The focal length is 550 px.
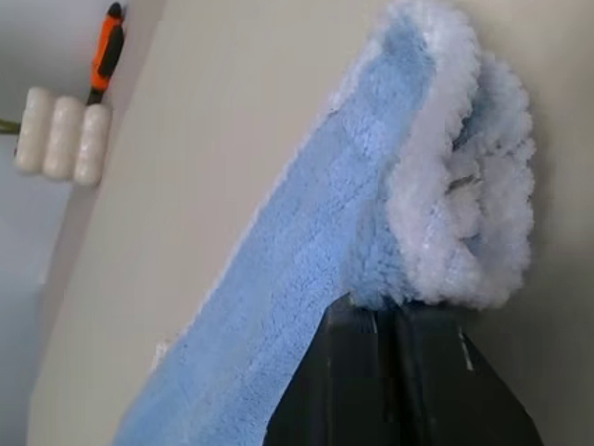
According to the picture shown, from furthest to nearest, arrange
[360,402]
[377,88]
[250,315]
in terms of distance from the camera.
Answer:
1. [250,315]
2. [377,88]
3. [360,402]

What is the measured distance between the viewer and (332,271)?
0.136 m

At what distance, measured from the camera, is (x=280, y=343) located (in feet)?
0.490

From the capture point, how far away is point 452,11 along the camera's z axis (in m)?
0.110

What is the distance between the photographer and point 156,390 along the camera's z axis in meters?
0.242

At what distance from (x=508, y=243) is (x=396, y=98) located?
0.158 ft

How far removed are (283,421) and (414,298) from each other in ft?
0.091

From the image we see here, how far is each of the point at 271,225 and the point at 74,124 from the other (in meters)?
0.477

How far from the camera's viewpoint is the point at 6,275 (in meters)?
0.868

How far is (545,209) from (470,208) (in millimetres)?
13

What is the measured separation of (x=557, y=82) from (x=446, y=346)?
0.173 ft

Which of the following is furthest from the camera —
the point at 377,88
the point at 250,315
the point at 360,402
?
the point at 250,315

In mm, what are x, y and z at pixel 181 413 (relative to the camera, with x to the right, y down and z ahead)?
(-44, 74, 211)

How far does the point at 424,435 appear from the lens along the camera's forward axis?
5.9 cm

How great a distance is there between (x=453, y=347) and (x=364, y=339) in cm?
1.1

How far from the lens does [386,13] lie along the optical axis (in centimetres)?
12.7

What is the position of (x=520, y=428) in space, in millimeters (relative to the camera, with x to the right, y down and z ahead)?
(25, 23, 59)

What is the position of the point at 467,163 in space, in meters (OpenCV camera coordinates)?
(0.029, -0.010, 0.093)

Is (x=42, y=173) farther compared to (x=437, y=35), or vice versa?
(x=42, y=173)

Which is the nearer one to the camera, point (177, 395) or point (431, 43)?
point (431, 43)

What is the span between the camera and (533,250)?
8.7 centimetres

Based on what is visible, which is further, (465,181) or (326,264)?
(326,264)

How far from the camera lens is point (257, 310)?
0.555 ft
